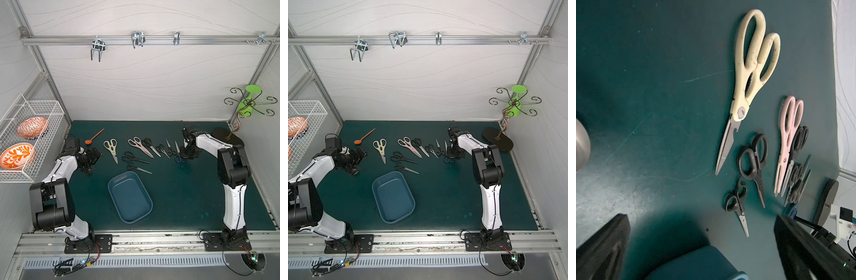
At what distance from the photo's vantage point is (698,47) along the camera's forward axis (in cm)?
15.4

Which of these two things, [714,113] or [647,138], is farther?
[714,113]

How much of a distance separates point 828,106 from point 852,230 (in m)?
0.312

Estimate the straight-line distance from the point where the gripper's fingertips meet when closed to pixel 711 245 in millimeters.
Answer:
202

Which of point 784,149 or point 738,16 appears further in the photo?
point 784,149

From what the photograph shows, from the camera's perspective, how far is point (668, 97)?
148mm

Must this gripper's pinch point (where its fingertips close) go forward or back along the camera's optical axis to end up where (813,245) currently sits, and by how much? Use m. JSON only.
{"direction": "back", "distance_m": 0.022}

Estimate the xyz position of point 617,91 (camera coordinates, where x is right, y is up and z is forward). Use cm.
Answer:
(-7.9, 3.6, 11.8)

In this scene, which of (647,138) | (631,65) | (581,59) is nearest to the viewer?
(581,59)

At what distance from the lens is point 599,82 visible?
0.357 feet

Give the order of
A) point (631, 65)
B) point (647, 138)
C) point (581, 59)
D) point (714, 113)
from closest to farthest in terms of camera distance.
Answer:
point (581, 59) → point (631, 65) → point (647, 138) → point (714, 113)

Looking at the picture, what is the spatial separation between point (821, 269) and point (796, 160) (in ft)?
1.228

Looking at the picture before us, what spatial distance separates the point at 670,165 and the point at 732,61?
13.5cm

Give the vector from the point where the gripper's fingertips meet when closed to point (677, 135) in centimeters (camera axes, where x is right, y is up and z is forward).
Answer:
(-3.4, 5.3, 7.0)

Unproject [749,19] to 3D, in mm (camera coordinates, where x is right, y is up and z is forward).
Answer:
(36, 126, 176)

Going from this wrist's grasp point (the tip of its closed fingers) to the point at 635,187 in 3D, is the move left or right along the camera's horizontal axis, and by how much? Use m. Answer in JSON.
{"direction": "left", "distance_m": 0.072}

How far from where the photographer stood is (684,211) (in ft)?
0.667

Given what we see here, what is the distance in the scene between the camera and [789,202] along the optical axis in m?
0.448

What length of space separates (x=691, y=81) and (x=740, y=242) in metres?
0.314

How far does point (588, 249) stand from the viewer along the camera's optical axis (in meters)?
0.064

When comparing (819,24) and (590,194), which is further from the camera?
(819,24)

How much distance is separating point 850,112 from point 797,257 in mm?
597

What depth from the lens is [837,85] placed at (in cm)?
47.0

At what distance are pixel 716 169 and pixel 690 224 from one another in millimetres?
80

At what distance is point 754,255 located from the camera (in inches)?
15.61

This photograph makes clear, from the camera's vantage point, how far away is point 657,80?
0.447ft

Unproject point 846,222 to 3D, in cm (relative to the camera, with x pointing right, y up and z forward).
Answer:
(33.6, -20.1, 44.3)
